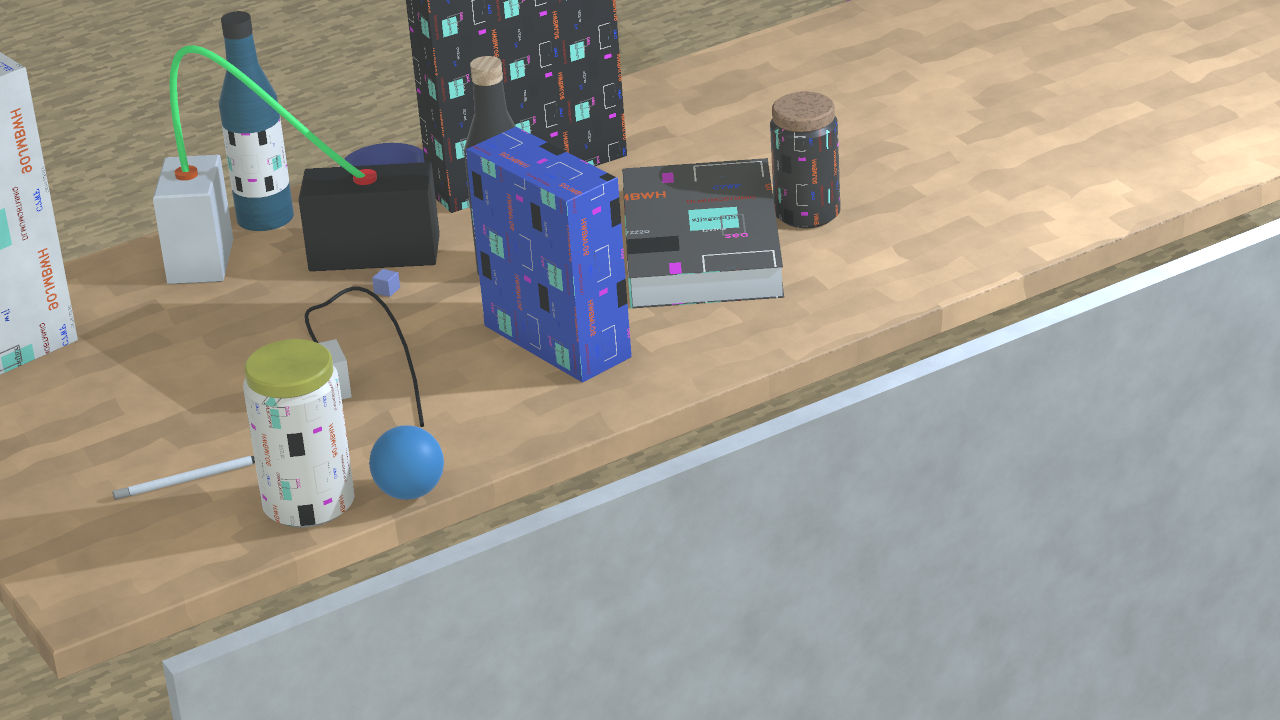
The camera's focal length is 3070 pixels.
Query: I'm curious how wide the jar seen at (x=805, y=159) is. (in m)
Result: Around 0.07 m, I'd say.
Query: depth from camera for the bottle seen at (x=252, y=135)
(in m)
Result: I'd estimate 3.13 m.
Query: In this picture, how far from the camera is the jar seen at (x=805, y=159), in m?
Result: The jar seen at (x=805, y=159) sits about 3.08 m away.
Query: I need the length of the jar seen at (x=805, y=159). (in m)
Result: Around 0.14 m, longest side.
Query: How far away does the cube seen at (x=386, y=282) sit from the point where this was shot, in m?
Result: The cube seen at (x=386, y=282) sits about 3.06 m away.
